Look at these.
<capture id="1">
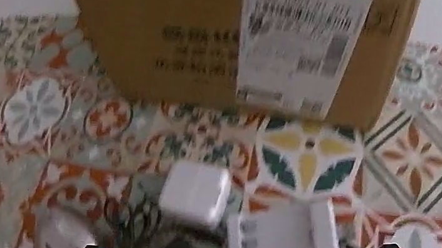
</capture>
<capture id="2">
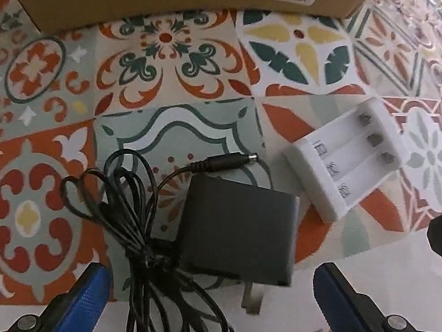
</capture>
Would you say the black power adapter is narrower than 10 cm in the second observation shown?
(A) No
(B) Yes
(B) Yes
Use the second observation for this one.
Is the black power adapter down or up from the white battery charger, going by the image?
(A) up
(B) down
(B) down
